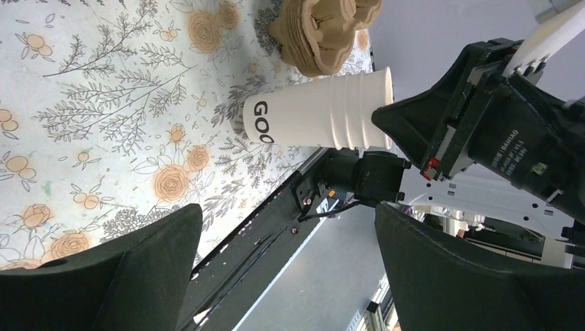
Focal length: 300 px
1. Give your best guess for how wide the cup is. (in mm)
73 millimetres
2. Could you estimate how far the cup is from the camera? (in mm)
326 millimetres
